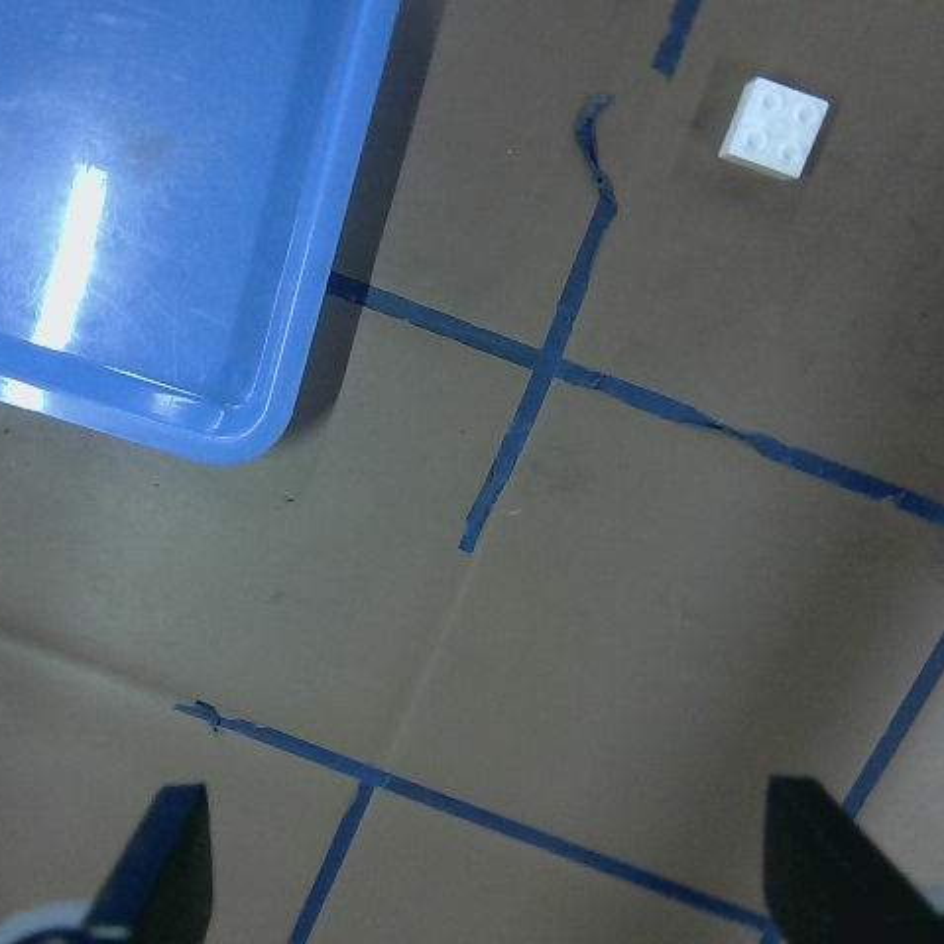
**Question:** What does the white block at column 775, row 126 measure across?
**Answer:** Around 0.036 m, I'd say.

